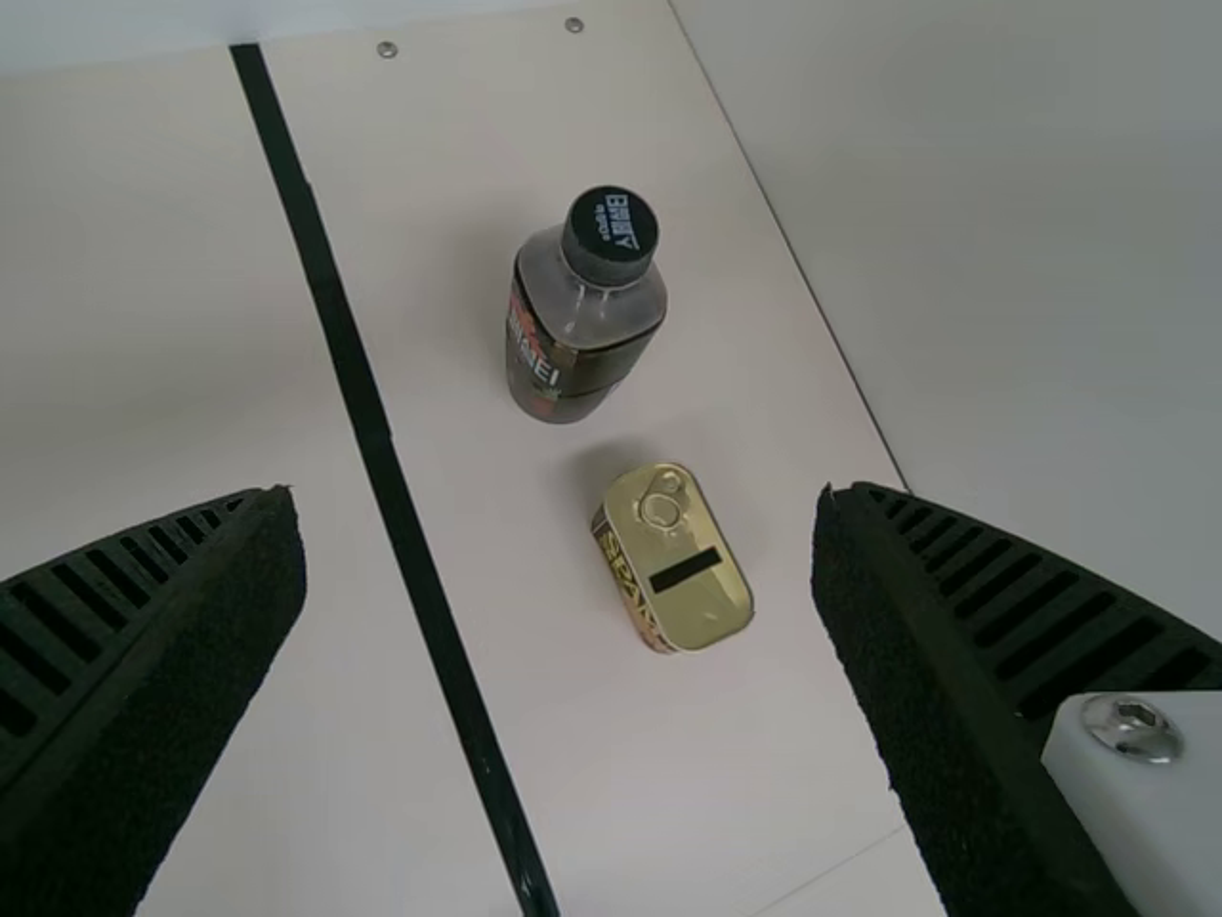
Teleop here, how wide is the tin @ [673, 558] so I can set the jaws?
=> roughly 2.5in
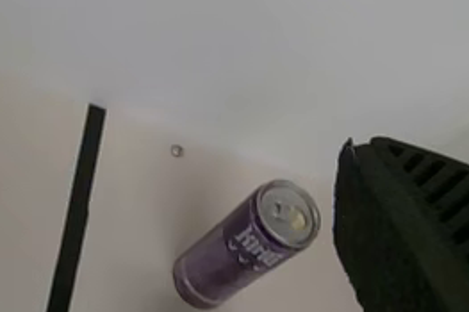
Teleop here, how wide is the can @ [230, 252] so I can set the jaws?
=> roughly 2.0in
